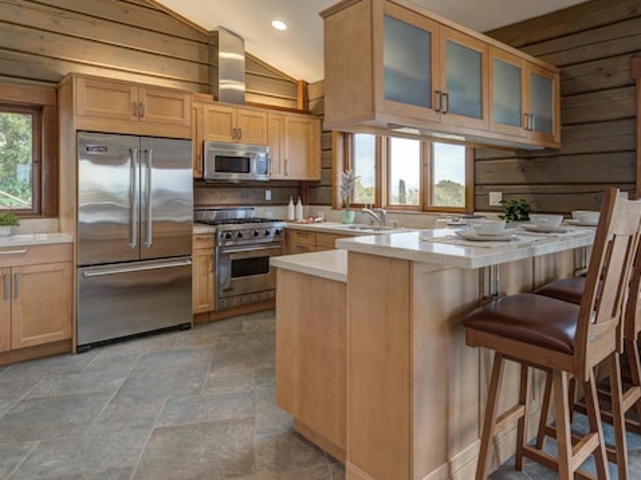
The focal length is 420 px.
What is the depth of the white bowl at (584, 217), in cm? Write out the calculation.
Edges: (571, 216), (599, 218)
True span ≈ 16.8 cm
Span in the image = √((599 − 571)² + (218 − 216)²) = 28 px
Distance = focal length × true span ÷ span in the image = 420 × 16.8 ÷ 28 = 252.0 cm
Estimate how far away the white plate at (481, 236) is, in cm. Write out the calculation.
Edges: (455, 235), (516, 236)
True span ≈ 24.9 cm
Span in the image = √((516 − 455)² + (236 − 235)²) = 61 px
Distance = focal length × true span ÷ span in the image = 420 × 24.9 ÷ 61 = 171.4 cm
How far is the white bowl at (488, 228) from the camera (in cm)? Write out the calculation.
Edges: (470, 227), (505, 227)
True span ≈ 14.6 cm
Span in the image = 505 − 470 = 35 px
Distance = focal length × true span ÷ span in the image = 420 × 14.6 ÷ 35 = 175.2 cm
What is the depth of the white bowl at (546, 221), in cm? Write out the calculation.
Edges: (530, 220), (563, 221)
True span ≈ 16.9 cm
Span in the image = √((563 − 530)² + (221 − 220)²) = 33 px
Distance = focal length × true span ÷ span in the image = 420 × 16.9 ÷ 33 = 215.1 cm
